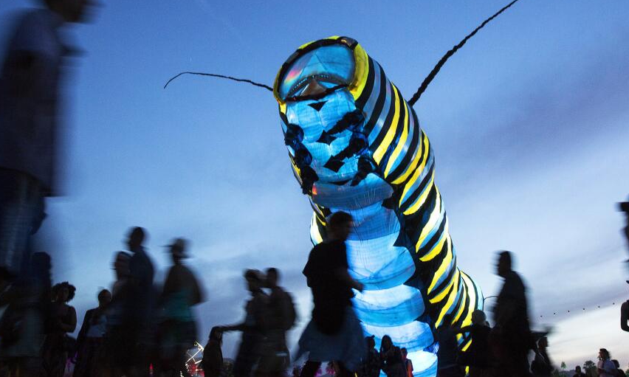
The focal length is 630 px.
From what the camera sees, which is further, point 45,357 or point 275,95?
point 275,95

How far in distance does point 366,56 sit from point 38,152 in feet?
24.7

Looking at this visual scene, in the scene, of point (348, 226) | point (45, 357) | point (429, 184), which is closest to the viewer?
point (348, 226)

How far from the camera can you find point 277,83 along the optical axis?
9.63 meters

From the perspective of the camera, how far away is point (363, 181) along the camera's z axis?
31.9ft

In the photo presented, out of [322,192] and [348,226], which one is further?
[322,192]

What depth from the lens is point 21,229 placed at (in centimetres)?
245

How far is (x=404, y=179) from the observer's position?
10097mm

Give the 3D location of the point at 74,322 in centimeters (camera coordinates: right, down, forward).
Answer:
(-267, 149, 725)

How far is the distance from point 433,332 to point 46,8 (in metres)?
10.7

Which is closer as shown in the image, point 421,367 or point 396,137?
point 396,137

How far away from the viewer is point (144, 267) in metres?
5.93

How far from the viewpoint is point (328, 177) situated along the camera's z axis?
9.72m

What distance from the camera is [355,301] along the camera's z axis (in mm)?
11770

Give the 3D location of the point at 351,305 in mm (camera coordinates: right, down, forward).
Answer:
(315, 967, 5251)

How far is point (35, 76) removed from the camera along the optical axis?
2.53m

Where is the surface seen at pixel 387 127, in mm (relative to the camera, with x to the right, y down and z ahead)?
(1138, -945, 9597)

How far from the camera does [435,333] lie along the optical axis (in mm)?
12245

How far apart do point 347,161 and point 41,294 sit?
5.56 m

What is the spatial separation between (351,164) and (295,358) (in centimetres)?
466

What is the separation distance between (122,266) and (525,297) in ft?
13.0

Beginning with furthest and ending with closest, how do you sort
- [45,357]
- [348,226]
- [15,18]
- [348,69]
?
[348,69] → [45,357] → [348,226] → [15,18]

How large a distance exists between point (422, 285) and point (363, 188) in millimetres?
2796
